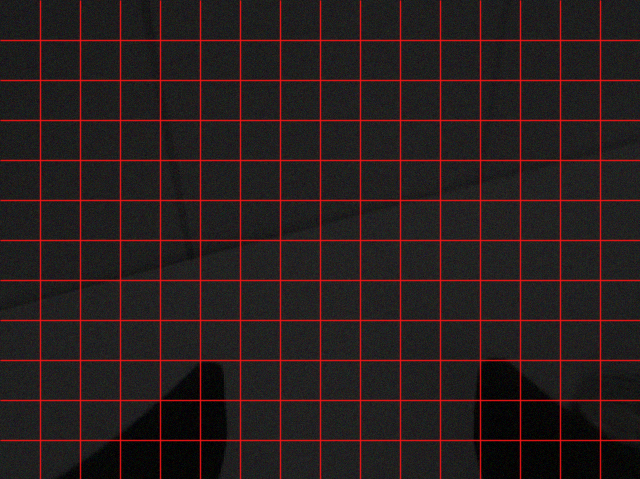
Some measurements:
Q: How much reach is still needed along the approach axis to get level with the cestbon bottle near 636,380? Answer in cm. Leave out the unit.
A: 14.7
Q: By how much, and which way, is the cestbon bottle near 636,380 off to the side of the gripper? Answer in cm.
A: right by 15.6
